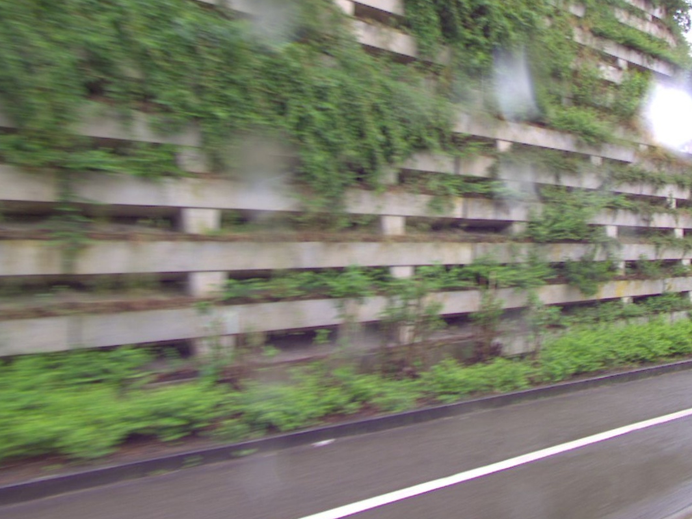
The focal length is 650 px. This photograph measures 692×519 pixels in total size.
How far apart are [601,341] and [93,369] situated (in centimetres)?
601

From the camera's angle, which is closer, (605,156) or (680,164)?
(605,156)

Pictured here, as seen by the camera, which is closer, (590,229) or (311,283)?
(311,283)

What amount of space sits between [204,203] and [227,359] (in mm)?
1634

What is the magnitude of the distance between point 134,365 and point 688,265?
32.1 feet

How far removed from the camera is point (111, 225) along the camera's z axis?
20.1 feet

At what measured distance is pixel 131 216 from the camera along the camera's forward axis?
20.9 ft

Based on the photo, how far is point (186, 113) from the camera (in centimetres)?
644

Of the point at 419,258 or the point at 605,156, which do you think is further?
the point at 605,156

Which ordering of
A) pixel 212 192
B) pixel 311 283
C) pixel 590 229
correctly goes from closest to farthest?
pixel 212 192 → pixel 311 283 → pixel 590 229

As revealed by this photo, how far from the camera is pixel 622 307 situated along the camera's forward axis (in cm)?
1000

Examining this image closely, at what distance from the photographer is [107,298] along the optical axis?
5847mm

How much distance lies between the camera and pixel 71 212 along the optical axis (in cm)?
602

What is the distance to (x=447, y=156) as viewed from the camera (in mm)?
8410

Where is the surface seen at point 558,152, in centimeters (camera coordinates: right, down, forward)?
(347, -168, 1026)

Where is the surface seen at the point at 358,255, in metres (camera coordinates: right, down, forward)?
(0.15, -0.04, 7.28)

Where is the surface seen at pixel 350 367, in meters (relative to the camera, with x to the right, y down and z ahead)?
(0.05, 1.08, 6.73)

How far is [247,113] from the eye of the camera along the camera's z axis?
22.0 feet

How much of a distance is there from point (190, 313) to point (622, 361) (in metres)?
5.84

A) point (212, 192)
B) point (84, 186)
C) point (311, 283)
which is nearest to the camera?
point (84, 186)

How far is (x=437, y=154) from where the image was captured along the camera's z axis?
27.3 feet

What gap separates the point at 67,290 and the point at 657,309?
897 cm

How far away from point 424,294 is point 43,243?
11.4 feet
